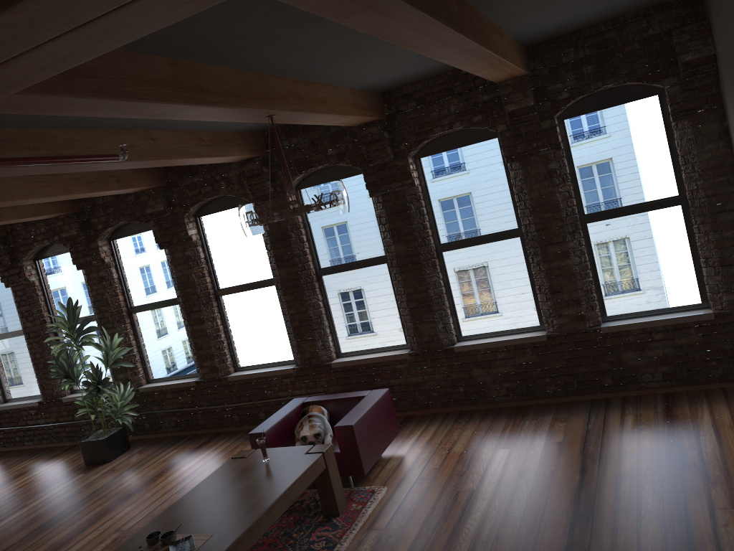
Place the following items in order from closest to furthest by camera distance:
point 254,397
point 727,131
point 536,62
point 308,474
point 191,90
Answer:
point 191,90 → point 308,474 → point 727,131 → point 536,62 → point 254,397

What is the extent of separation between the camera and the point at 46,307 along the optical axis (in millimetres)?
9053

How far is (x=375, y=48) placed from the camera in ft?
14.7

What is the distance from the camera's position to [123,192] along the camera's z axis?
287 inches

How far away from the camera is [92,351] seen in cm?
889

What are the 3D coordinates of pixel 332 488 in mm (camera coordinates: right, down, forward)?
(-272, 1891, 4965)

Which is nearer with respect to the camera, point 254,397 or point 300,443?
point 300,443

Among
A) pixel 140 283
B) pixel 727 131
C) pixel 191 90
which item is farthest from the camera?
pixel 140 283

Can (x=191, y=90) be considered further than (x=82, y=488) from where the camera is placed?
No

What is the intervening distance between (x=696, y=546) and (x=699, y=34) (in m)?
3.81

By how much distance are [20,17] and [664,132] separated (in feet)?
17.6

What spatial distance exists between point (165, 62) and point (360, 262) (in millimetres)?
3884

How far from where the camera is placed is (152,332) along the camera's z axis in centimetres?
840

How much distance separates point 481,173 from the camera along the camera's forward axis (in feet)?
21.0

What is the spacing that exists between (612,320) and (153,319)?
565 cm

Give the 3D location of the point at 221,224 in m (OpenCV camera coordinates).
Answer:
(-1.78, -0.27, 7.73)

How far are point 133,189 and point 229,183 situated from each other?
1086 millimetres

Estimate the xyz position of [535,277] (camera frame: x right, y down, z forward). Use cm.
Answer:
(165, 31, 623)

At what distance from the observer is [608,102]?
229 inches

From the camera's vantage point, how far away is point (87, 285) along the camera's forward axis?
8564mm

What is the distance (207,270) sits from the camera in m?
7.85

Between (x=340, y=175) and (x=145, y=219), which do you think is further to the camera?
(x=145, y=219)

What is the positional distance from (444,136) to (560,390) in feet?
9.09
